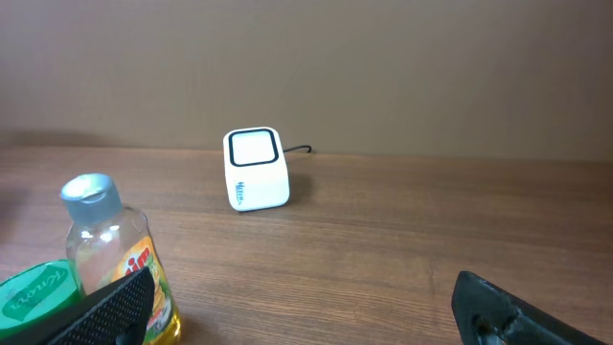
(1) Depth of the point at <327, 299> from the viewer in centimetres?
Solution: about 31.1 cm
(2) Is the point at <192, 41> more distant from the camera than 90 cm?
Solution: no
(3) I need the actual distance from the point at <442, 127> to the point at <600, 136>, not the on-screen one. I need it in centimetres.
Solution: about 25.6 cm
(4) From where the camera stands, is the point at <501, 125> or the point at <64, 265> closer?
Solution: the point at <64, 265>
